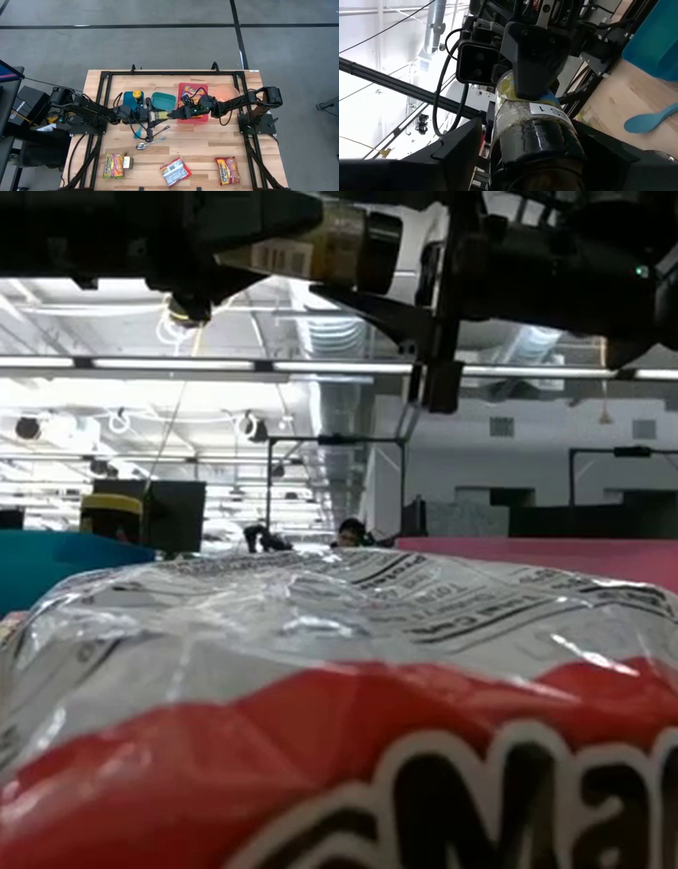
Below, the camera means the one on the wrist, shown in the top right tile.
1. What is the fingertip distance to the jar at (532, 133)? Give it in mm. Format: JSON
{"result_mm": 40}
